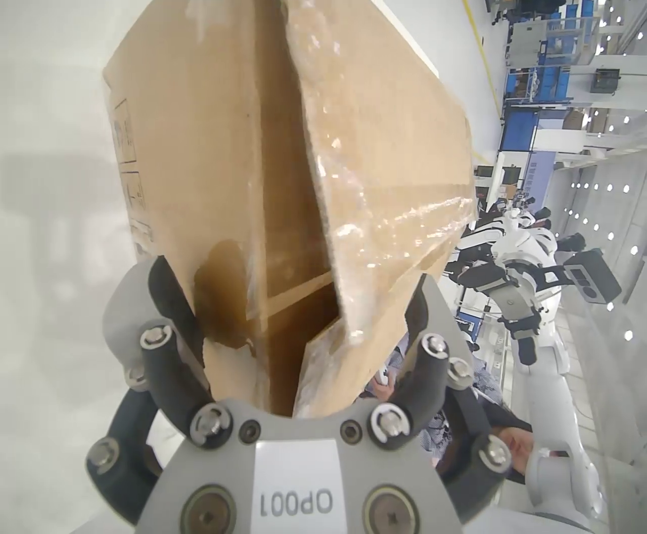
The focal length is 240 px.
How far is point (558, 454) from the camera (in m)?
0.467
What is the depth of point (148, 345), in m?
0.073
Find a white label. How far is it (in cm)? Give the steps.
Pixel: (297, 495)
Edge pixels: (253, 486), (342, 486)
Apparent size = 342 - 253 = 89 px
Real size ≈ 1.9 cm
Distance from the camera = focal length × real size / apparent size = 240 × 1.9 / 89 = 5.1 cm
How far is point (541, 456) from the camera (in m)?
0.481
